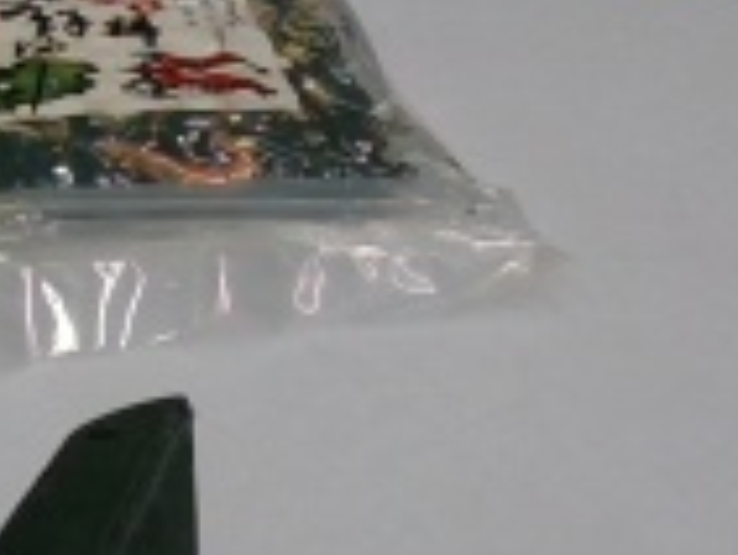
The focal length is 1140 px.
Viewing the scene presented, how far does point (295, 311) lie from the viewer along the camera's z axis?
0.26 meters

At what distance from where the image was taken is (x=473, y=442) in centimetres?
23.1

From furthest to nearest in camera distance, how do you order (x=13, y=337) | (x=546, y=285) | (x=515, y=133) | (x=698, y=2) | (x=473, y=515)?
(x=698, y=2) → (x=515, y=133) → (x=546, y=285) → (x=13, y=337) → (x=473, y=515)

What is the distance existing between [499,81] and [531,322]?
133mm

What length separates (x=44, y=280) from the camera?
26.0 cm

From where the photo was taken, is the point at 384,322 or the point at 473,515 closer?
the point at 473,515

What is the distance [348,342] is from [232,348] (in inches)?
1.01

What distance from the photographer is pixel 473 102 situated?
36.2 cm

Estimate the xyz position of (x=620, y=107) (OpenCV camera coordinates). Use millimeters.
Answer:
(80, -53, 368)

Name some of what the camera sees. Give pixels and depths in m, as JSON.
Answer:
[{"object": "bag", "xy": [86, 70], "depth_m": 0.322}]

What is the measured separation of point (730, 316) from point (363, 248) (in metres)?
0.09

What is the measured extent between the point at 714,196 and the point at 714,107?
0.193ft

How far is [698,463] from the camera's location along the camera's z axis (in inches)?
9.08

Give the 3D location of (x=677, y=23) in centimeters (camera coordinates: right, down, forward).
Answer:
(11.4, -9.3, 43.0)

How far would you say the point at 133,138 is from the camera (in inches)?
11.70

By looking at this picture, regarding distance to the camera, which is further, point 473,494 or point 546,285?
point 546,285

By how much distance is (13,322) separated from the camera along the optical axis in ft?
0.82

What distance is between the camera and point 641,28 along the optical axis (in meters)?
0.42
